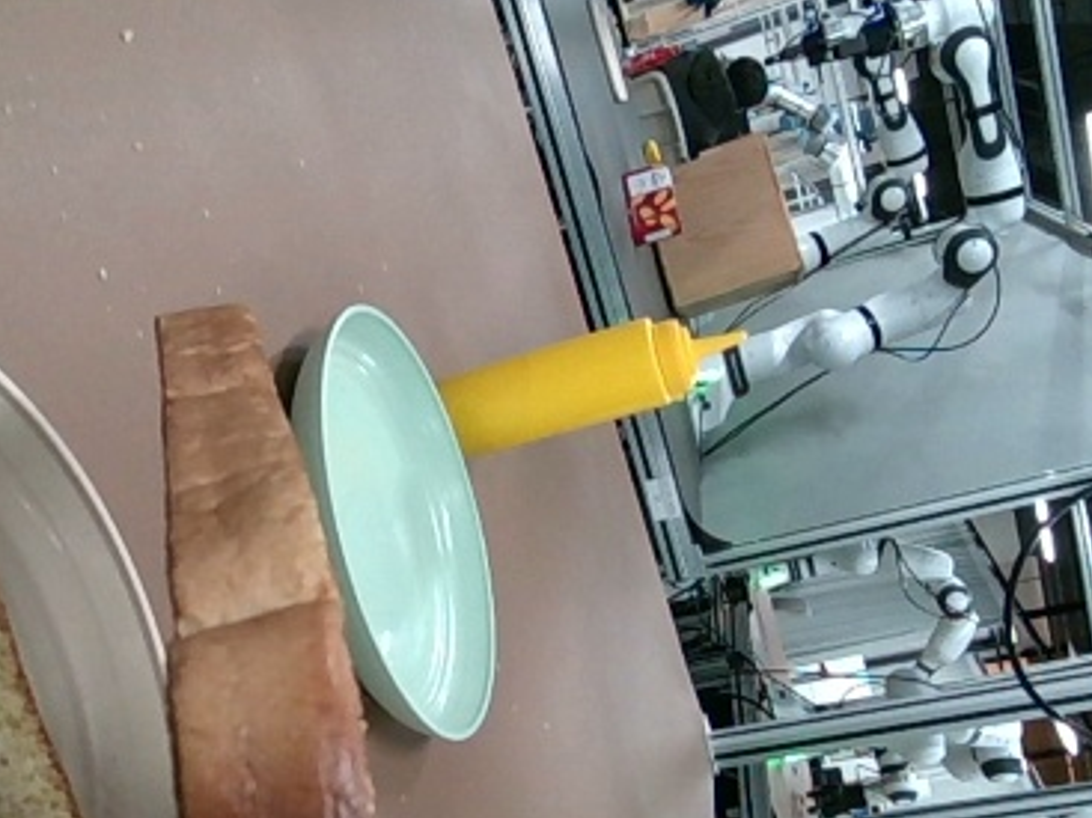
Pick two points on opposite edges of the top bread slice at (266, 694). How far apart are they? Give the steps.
Actual span ≈ 1.8 cm
Opposite edges: (172, 704), (355, 686)
Span in the image = √((355 - 172)² + (704 - 686)²) = 184 px
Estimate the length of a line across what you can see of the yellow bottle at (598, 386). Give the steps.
Actual span ≈ 4.7 cm
Opposite edges: (584, 338), (609, 420)
Span in the image = √((609 - 584)² + (420 - 338)²) = 86 px
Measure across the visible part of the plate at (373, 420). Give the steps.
Actual span ≈ 19.7 cm
Opposite edges: (346, 311), (454, 738)
Span in the image = √((454 - 346)² + (738 - 311)²) = 440 px
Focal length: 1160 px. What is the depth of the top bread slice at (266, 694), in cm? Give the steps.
Depth = focal length · actual span / span in the image = 1160 · 1.8 / 184 = 11.3 cm
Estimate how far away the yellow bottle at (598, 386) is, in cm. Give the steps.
Depth = focal length · actual span / span in the image = 1160 · 4.7 / 86 = 63.4 cm
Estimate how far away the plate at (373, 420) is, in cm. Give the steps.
Depth = focal length · actual span / span in the image = 1160 · 19.7 / 440 = 51.9 cm
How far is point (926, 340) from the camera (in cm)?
258.5
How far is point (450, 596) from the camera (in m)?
0.592
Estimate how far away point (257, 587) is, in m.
0.124
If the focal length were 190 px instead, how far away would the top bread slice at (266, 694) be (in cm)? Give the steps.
Depth = focal length · actual span / span in the image = 190 · 1.8 / 184 = 1.9 cm
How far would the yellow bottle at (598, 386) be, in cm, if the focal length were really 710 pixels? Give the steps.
Depth = focal length · actual span / span in the image = 710 · 4.7 / 86 = 38.8 cm
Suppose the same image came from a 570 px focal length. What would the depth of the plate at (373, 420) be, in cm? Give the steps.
Depth = focal length · actual span / span in the image = 570 · 19.7 / 440 = 25.5 cm
